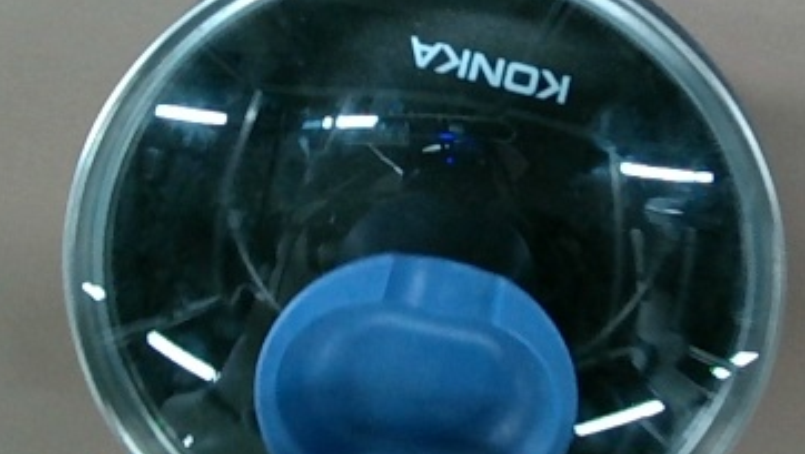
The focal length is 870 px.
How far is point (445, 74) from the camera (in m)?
0.20
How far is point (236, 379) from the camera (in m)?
0.22
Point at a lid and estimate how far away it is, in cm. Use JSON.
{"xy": [425, 234], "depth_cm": 20.2}
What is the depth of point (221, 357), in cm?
22.3
